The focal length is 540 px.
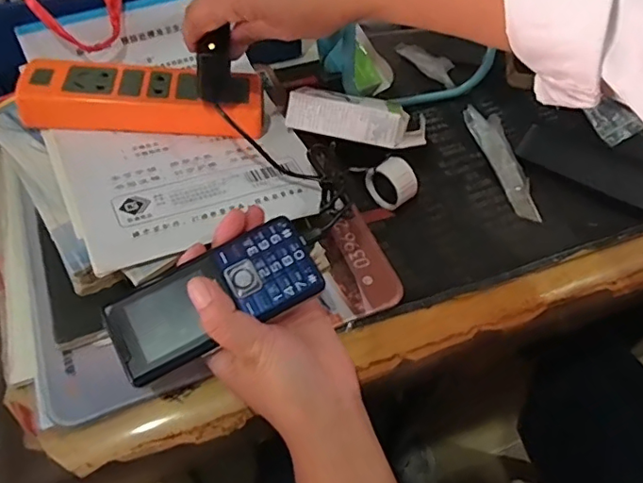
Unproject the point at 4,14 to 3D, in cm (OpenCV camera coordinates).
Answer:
(-25.0, -17.9, 42.7)

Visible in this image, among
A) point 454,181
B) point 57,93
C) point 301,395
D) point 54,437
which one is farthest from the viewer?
point 454,181

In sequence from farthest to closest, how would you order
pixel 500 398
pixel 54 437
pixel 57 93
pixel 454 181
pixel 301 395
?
pixel 500 398, pixel 454 181, pixel 57 93, pixel 54 437, pixel 301 395

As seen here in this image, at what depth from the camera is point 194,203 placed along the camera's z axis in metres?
0.377

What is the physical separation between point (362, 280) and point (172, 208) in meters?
0.144

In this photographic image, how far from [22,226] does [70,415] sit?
0.161 m

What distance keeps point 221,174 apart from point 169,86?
87 millimetres

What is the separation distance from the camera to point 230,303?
31.1 cm

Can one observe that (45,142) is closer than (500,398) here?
Yes

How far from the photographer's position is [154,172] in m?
0.393

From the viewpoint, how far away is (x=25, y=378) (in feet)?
1.147

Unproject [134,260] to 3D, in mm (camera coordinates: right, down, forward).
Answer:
(-118, 12, 342)

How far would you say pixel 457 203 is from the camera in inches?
17.78

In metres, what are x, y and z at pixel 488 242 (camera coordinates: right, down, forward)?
(0.133, 0.001, 0.432)

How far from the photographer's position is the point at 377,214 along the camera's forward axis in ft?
1.428

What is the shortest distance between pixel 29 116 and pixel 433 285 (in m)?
0.327

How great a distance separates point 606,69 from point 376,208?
0.204 meters

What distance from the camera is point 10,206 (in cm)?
43.1

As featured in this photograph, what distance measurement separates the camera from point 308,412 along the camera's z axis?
0.308 meters

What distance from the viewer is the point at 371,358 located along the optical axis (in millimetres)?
375

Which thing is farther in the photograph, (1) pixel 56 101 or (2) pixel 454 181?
(2) pixel 454 181

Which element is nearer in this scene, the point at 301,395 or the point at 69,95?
the point at 301,395

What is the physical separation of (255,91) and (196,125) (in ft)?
0.178
